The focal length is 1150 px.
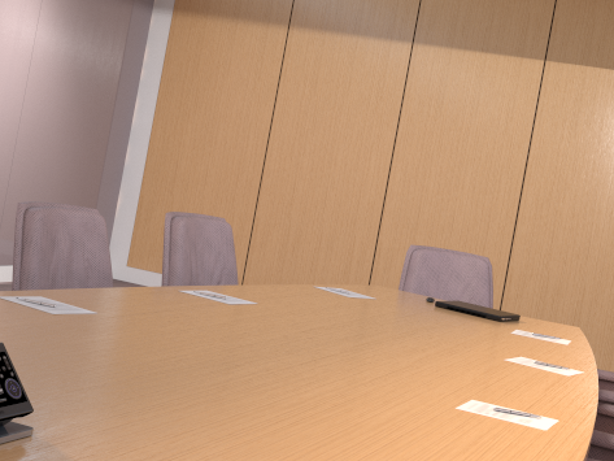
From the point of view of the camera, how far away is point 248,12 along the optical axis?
9668 mm

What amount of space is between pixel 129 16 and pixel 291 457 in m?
8.01

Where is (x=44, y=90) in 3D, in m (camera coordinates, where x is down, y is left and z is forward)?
(-1.06, 1.95, 8.82)

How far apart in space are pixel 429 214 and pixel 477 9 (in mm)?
1668

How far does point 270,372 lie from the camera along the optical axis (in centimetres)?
291

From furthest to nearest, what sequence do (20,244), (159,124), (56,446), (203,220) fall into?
(159,124) → (203,220) → (20,244) → (56,446)

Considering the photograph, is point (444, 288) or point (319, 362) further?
point (444, 288)

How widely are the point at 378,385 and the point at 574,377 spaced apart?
3.22 feet

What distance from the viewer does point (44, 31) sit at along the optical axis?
8.68 metres

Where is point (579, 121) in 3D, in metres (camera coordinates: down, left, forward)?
(-0.83, -2.09, 8.65)

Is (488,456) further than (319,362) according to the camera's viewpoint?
No

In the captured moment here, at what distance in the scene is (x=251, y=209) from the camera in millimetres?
9636

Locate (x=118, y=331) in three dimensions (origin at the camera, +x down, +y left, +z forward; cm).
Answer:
(27, 49, 313)

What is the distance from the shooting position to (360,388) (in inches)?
114

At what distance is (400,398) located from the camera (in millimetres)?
2852

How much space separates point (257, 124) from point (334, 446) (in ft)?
24.6

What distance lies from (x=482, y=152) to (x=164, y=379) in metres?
6.60

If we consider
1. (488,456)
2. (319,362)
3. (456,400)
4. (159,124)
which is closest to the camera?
(488,456)

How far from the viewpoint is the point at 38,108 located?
8792 millimetres

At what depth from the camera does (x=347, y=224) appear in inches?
367

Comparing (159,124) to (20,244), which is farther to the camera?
(159,124)

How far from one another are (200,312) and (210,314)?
1.5 inches

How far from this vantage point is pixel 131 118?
1004 cm
